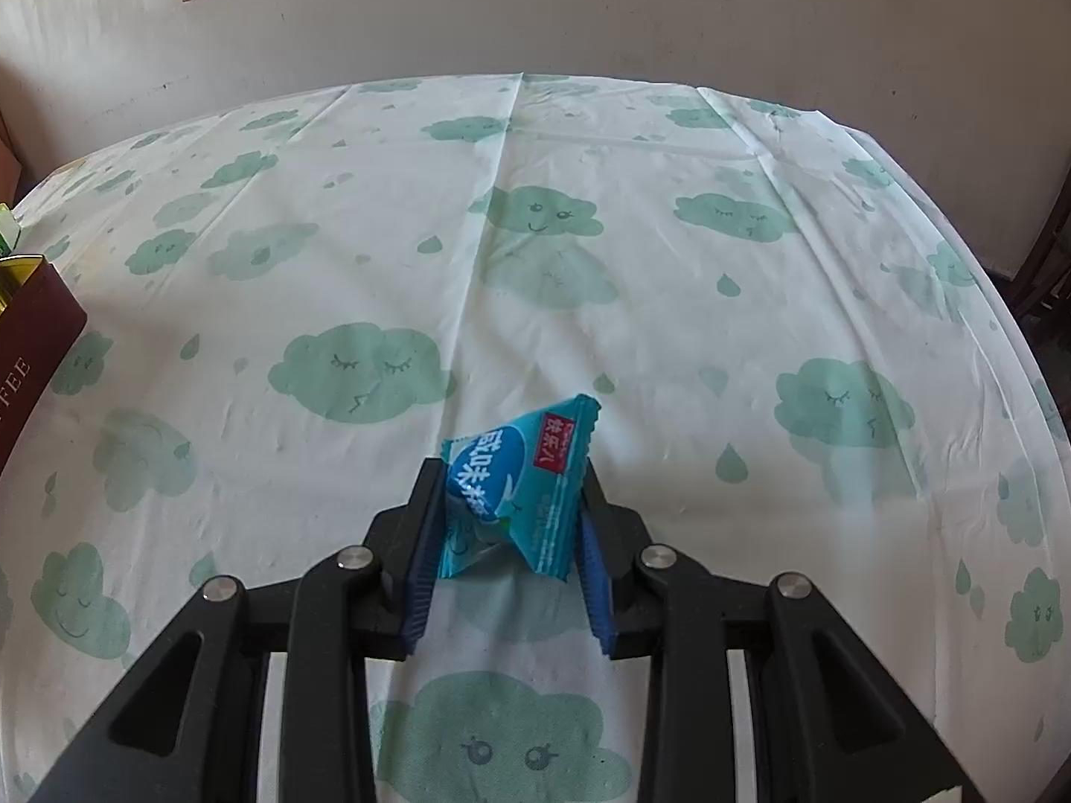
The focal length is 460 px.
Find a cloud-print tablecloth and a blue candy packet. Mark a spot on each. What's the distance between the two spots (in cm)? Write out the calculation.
Cloud-print tablecloth: pixel (662, 320), depth: about 16.7 cm
Blue candy packet: pixel (520, 490), depth: about 9.5 cm
Difference in the image plane: about 7.0 cm
Depth difference = 16.7 - 9.5 = 7.2 cm
Total distance = sqrt(difference in the image plane^2 + depth difference^2) = sqrt(7.0^2 + 7.2^2) = 10.0 cm
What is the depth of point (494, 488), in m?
0.095
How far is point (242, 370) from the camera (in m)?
0.160
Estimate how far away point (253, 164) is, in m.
0.291
